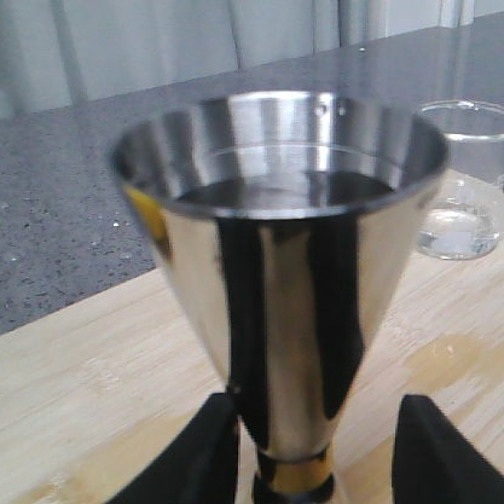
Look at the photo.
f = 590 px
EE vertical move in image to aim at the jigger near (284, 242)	up
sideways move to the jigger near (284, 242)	left by 4 millimeters
